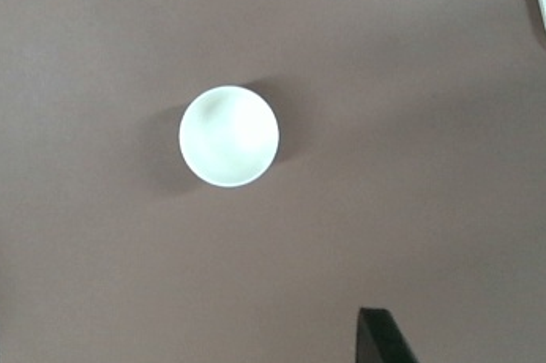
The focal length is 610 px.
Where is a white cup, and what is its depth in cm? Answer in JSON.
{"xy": [229, 133], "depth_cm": 53.0}
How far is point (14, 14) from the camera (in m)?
0.55
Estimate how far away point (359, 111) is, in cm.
55.5
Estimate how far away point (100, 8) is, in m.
0.55
